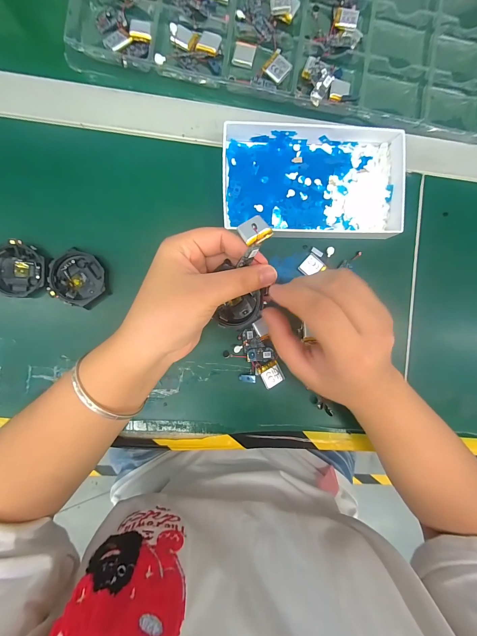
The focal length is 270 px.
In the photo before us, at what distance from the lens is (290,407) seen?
10.96 inches

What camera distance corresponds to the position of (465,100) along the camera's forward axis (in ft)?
0.98

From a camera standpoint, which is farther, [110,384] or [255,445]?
[255,445]

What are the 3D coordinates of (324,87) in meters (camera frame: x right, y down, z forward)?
(0.086, -0.233, 0.272)

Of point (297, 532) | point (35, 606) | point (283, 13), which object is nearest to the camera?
point (35, 606)

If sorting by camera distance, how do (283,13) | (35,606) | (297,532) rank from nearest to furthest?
(35,606), (297,532), (283,13)

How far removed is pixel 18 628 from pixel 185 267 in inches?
9.21

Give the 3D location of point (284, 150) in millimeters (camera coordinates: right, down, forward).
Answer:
(46, -169, 273)

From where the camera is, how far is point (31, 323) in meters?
0.25

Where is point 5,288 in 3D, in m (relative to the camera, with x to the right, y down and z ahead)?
(-0.217, -0.028, 0.252)

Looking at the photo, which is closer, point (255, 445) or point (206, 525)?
point (206, 525)

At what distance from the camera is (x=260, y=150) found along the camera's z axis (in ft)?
0.88

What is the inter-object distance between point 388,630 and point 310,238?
11.81 inches

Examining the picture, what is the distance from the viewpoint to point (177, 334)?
7.19 inches

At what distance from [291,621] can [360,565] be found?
0.216 feet

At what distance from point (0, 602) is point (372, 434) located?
278 millimetres

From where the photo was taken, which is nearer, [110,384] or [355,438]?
[110,384]

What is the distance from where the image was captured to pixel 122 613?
159mm

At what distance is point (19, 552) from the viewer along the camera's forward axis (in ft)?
0.61

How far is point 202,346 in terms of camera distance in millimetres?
274

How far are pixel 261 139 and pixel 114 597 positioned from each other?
1.230ft

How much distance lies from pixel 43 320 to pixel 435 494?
0.39 meters

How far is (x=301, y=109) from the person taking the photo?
0.28 meters
